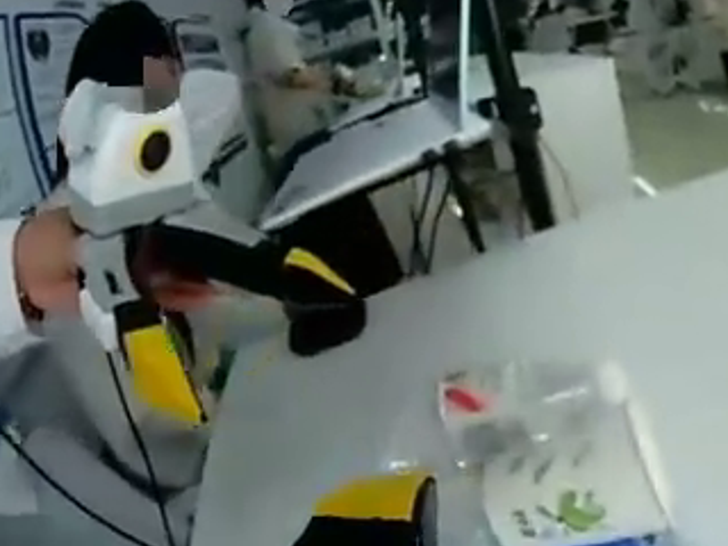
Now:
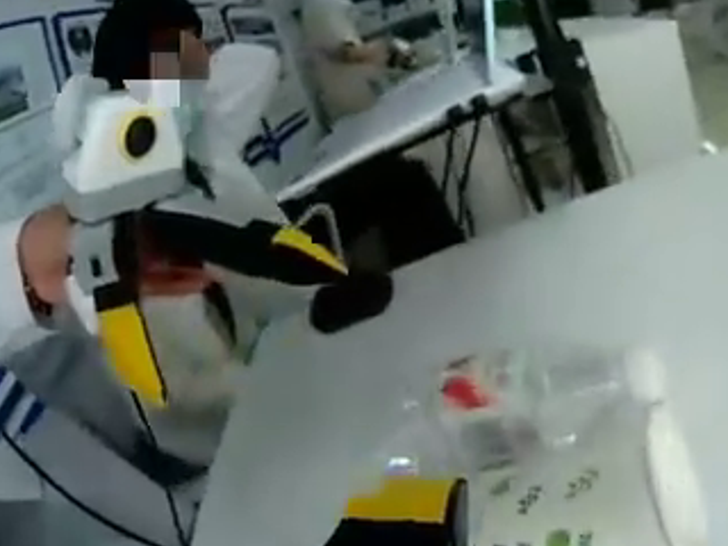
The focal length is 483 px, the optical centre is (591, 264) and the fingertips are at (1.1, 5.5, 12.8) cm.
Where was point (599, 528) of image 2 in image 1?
[597, 487]
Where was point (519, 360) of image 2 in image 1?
[510, 372]
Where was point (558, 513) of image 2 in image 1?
[566, 478]
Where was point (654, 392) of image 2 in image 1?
[619, 395]
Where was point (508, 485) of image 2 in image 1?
[522, 462]
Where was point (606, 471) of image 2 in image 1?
[597, 445]
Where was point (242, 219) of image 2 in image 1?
[250, 239]
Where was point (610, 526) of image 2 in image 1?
[605, 484]
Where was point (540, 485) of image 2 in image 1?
[549, 459]
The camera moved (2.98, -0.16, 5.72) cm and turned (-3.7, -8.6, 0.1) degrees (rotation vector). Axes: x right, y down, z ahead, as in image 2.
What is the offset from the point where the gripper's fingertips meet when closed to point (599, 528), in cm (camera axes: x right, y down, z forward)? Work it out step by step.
Same point in image 1: (597, 487)
Lens distortion: too large to triangulate
Estimated depth ≈ 13.6 cm
Right of the camera ≈ 0.3 cm
Down from the camera ≈ 8.3 cm
Offset = (right, down, depth) - fingertips = (0.3, 8.3, 13.6) - (1.1, 5.5, 12.8) = (-0.8, 2.8, 0.8) cm
Is that point where the fingertips would close? no
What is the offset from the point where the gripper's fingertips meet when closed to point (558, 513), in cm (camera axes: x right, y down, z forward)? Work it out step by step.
Same point in image 1: (566, 478)
Lens distortion: noticeable, but triangulation still works here
Corrected for the turn = (566, 478) rotated by (3.7, 8.6, -0.1) degrees = (639, 442)
Parallax in x = 639 - 558 = 81 px
Pixels from centre = 639 - 591 = 48 px
Depth = (focal length × move right - pixels from centre × move ahead) / parallax = (483 × 2.98 - 48 × 5.72) / 81 = (1439.34 - 274.56) / 81 = 1164.78 / 81 = 14.4 cm
Right of the camera ≈ -1.1 cm
Down from the camera ≈ 8.2 cm
Offset = (right, down, depth) - fingertips = (-1.1, 8.2, 14.4) - (1.1, 5.5, 12.8) = (-2.2, 2.7, 1.6) cm
Is that point where the fingertips would close? no
